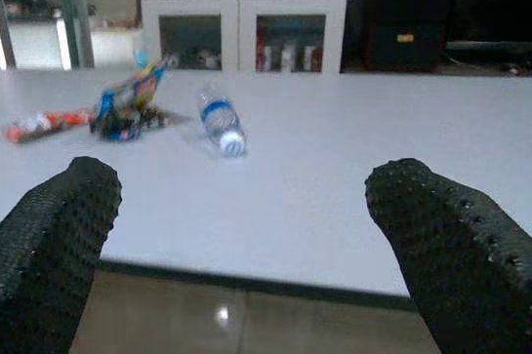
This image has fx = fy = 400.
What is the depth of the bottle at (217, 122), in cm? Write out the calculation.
Actual size ≈ 4.8 cm
Edge pixels: (205, 128), (236, 115)
Size in the image = √((236 − 205)² + (128 − 115)²) = 34 px
Depth = focal length × actual size / size in the image = 400 × 4.8 / 34 = 56.5 cm
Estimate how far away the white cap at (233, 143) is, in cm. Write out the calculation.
Actual size ≈ 3.3 cm
Edge pixels: (219, 143), (245, 143)
Size in the image = 245 − 219 = 26 px
Depth = focal length × actual size / size in the image = 400 × 3.3 / 26 = 50.8 cm
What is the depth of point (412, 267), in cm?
8.7
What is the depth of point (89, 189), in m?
0.085
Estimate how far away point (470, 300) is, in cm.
6.8
